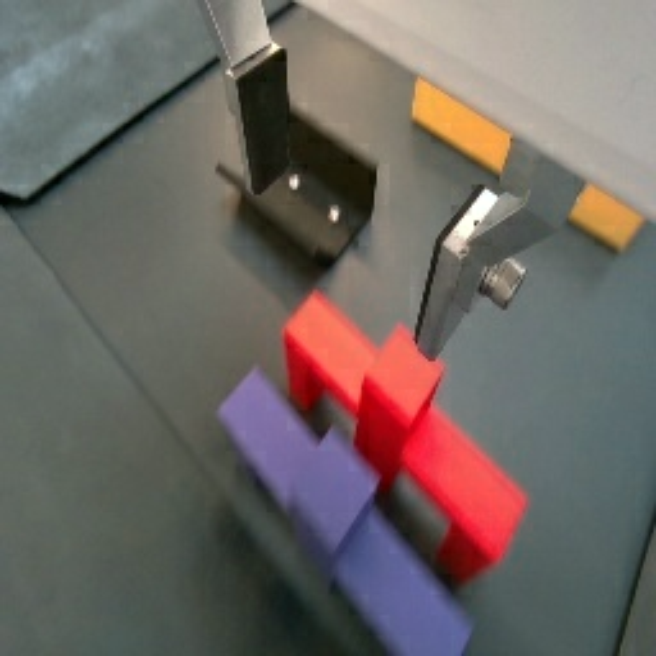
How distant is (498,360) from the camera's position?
0.328m

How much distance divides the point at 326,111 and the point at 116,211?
24.4cm

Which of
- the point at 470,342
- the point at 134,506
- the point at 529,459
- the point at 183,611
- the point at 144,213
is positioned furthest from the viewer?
the point at 144,213

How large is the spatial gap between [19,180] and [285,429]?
364 mm

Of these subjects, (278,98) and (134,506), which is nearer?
(278,98)

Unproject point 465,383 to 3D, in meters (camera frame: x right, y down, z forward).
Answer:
(0.116, 0.033, 0.320)

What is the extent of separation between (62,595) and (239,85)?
0.186 m

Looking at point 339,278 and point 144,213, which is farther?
point 144,213

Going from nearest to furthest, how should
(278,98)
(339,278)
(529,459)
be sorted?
(278,98) → (529,459) → (339,278)

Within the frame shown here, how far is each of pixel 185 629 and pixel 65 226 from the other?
0.329 meters

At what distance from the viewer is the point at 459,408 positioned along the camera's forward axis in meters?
0.311

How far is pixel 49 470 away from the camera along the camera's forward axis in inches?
8.82

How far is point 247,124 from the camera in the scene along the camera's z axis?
0.492ft

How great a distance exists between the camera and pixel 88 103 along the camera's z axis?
42.9 cm

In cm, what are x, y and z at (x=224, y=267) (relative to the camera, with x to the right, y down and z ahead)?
(-8.9, -4.2, 37.1)

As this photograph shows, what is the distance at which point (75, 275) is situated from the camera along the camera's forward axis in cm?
36.9

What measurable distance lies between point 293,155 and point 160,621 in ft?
1.087

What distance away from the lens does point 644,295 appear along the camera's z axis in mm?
351

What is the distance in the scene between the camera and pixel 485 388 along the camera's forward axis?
12.51 inches

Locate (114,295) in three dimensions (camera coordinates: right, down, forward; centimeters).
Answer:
(-18.6, -2.1, 35.9)

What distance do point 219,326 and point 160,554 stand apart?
0.155m

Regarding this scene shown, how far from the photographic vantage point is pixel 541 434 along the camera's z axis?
0.301 meters

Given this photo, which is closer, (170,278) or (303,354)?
(303,354)
